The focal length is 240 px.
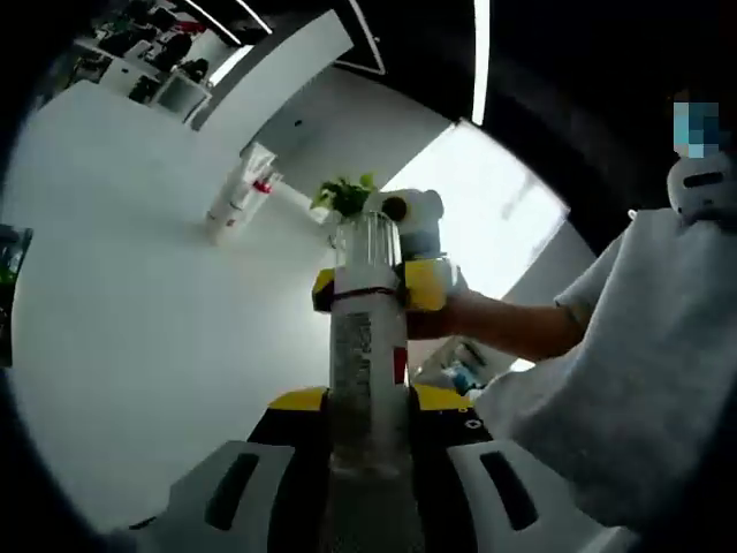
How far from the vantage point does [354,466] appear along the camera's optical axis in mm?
72

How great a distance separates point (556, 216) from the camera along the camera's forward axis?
2165mm

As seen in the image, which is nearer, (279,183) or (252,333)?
(252,333)

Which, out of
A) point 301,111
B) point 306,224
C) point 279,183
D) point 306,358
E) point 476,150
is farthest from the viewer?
point 301,111

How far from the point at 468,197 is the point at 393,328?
106.97 inches

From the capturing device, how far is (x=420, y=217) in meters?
0.21

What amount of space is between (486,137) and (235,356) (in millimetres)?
3193

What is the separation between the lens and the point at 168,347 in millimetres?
169

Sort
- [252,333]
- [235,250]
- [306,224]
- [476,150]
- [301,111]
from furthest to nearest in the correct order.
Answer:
[301,111]
[476,150]
[306,224]
[235,250]
[252,333]

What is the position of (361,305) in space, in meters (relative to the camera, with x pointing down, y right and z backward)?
(0.012, -0.005, -0.099)

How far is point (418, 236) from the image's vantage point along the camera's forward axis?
0.21m

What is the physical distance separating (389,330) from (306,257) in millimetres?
654

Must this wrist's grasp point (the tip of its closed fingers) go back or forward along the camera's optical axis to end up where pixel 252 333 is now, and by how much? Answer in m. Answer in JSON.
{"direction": "forward", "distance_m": 0.170}

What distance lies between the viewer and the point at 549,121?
1681 millimetres

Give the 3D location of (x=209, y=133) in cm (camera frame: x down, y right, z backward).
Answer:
(-158.7, -181.6, -189.2)

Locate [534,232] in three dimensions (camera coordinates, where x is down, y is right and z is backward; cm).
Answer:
(-49.2, 178.5, -224.0)

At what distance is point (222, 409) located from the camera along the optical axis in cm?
17.4

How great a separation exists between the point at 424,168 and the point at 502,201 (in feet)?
3.17

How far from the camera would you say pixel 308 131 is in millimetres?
2875

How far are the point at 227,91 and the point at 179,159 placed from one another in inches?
91.85

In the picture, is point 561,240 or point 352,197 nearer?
point 352,197

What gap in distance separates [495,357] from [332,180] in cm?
272.0

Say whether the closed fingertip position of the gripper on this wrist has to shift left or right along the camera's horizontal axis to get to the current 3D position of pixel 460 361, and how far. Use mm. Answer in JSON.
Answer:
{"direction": "right", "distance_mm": 789}

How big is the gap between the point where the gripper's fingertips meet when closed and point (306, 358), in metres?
0.25

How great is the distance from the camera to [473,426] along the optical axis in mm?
69

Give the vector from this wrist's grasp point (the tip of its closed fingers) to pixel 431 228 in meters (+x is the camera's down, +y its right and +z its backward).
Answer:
(-0.094, 0.055, -0.091)

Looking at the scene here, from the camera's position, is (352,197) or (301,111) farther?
(301,111)
